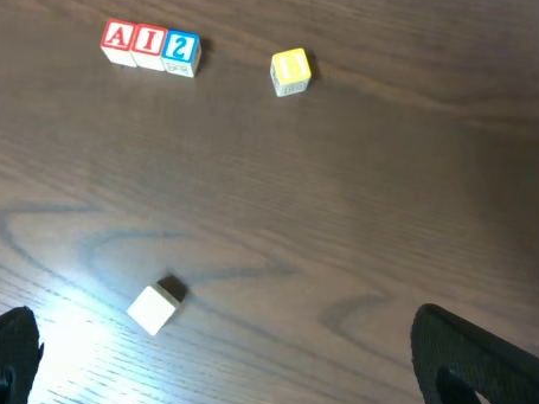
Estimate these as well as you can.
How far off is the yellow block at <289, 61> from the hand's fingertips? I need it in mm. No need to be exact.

307 millimetres

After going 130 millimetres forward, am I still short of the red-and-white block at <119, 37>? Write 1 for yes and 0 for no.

1

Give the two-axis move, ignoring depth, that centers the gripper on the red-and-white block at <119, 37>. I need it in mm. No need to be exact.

left 97 millimetres, up 56 millimetres

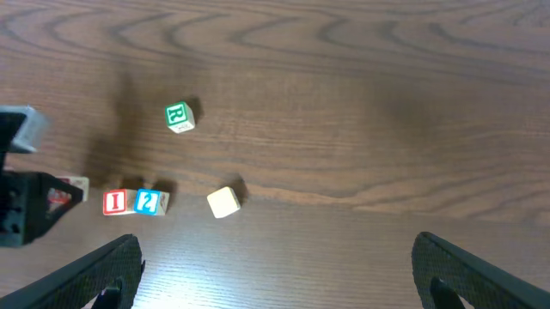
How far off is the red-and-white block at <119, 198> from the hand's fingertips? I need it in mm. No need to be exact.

325 millimetres

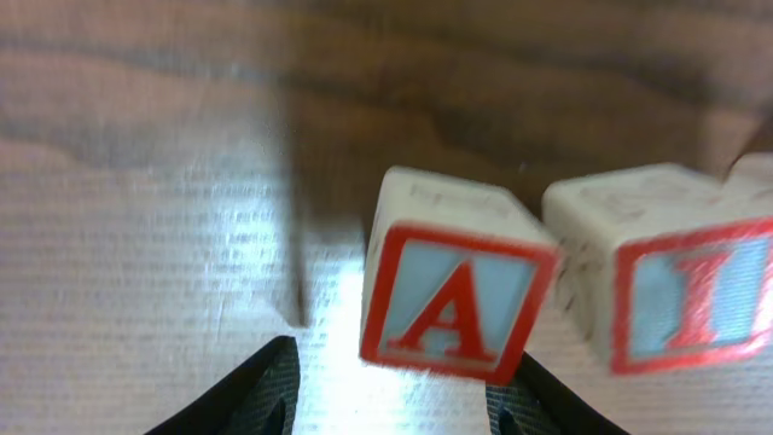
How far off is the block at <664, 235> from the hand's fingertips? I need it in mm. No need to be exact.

64 millimetres

